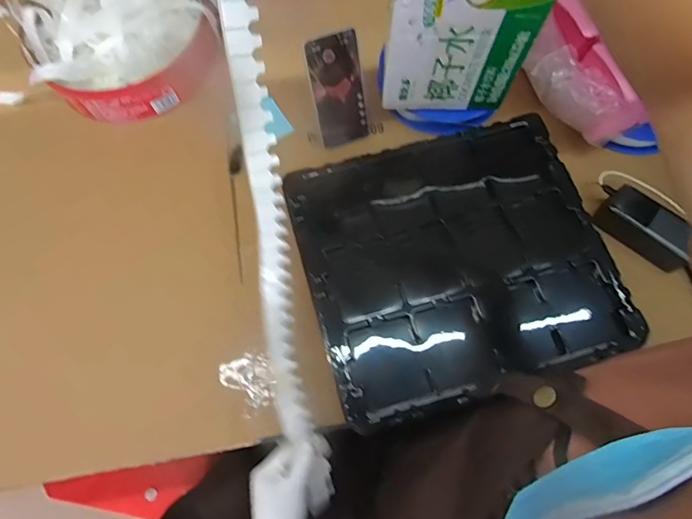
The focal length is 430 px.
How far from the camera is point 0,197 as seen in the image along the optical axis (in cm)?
63.0

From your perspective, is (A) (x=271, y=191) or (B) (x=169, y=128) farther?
(B) (x=169, y=128)

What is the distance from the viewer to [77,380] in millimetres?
633

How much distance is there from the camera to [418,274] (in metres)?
0.58

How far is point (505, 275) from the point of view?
0.55m

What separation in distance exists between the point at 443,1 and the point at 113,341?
661 millimetres

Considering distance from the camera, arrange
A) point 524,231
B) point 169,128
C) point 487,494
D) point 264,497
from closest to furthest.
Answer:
point 487,494 → point 264,497 → point 524,231 → point 169,128

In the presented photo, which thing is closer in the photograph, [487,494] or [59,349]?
[487,494]

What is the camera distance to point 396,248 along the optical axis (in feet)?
1.92

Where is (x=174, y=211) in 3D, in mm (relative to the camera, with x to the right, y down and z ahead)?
(-298, -84, 753)

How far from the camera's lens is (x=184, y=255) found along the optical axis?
2.478 ft

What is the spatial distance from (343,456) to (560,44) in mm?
642

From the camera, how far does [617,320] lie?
0.53 metres

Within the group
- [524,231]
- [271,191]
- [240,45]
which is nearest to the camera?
[240,45]

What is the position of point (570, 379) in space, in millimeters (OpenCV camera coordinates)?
(159, 85, 307)

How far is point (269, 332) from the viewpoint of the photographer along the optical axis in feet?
1.72

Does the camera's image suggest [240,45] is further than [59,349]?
No

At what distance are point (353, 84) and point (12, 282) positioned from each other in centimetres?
56.8

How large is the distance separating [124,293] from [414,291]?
0.47m

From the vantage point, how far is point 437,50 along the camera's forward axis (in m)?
0.56

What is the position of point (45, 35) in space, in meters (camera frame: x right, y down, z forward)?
(-0.469, -0.349, 0.677)

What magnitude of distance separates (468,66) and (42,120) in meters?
0.64

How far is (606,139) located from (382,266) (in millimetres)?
437
